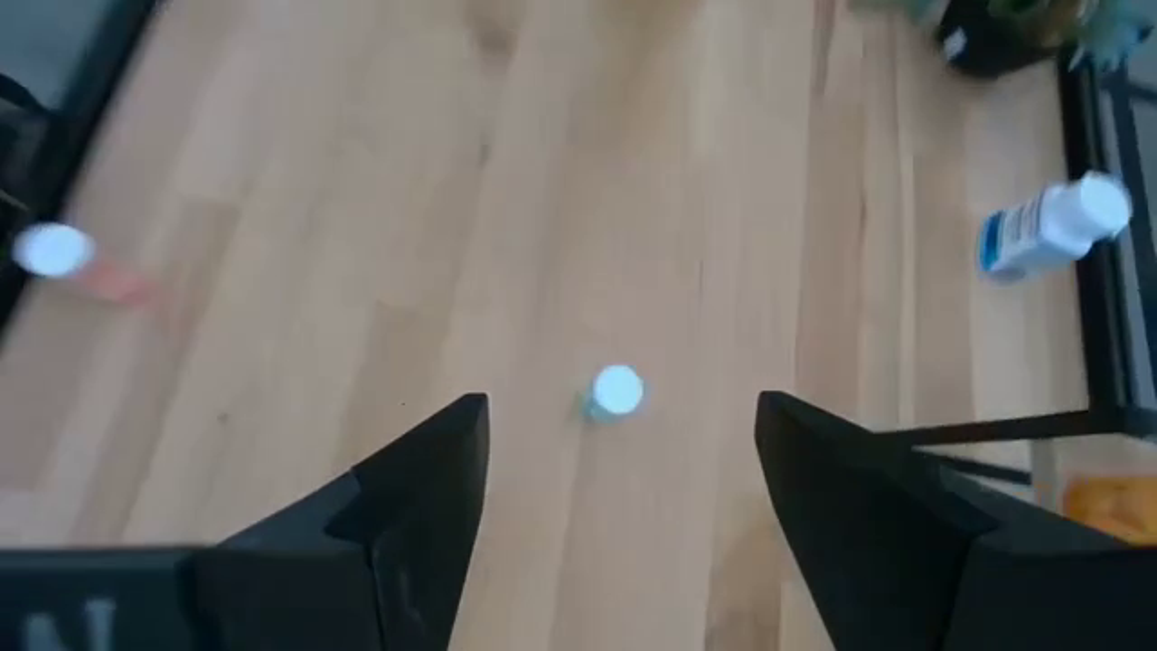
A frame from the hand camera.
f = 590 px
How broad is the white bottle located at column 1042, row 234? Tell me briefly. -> Looks like 5.2 centimetres.
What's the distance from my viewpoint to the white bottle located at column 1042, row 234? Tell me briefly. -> Approximately 40.8 centimetres.
